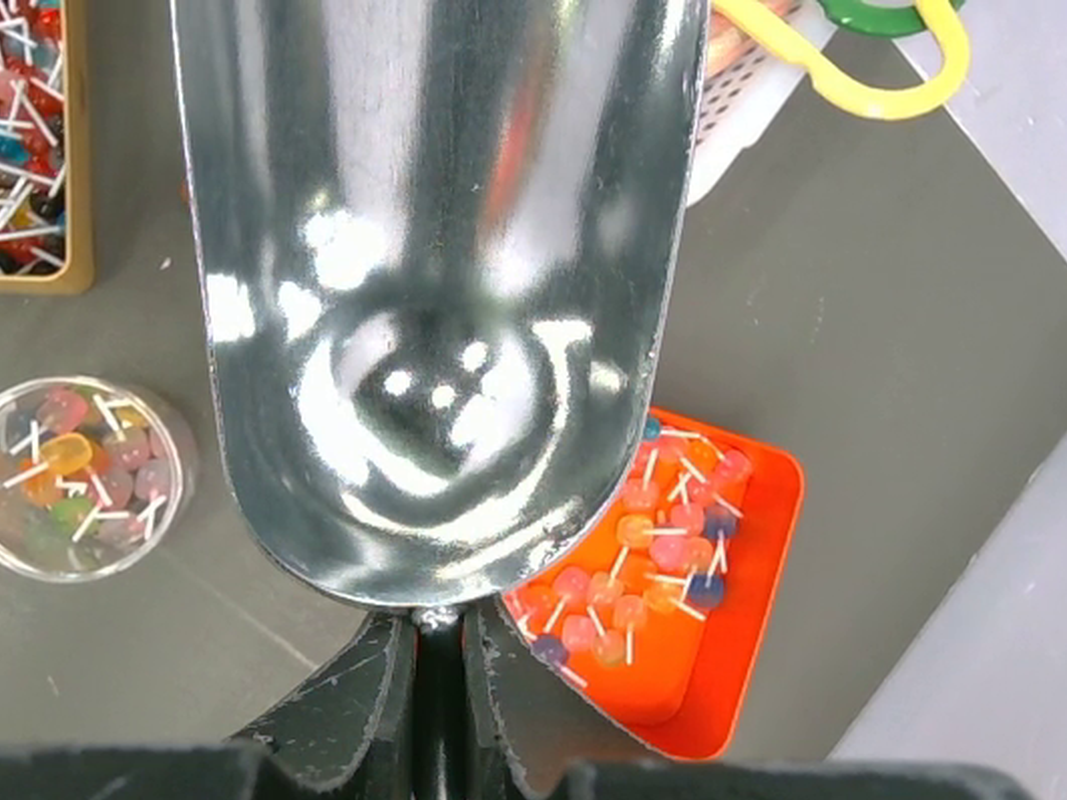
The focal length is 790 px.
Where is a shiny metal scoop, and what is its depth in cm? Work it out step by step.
Position in the image: (437, 185)
Endpoints: (205, 303), (666, 303)
Size in pixels = 666 - 205 = 461 px
Real size: about 6.4 cm
Depth = focal length * real size / size in pixels = 790 * 6.4 / 461 = 11.0 cm
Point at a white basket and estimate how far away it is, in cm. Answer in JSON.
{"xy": [744, 95], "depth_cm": 36.5}
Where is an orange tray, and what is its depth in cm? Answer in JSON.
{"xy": [678, 698], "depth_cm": 49.7}
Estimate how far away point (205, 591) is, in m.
0.43
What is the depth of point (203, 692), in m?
0.43
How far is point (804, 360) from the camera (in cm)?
50.0
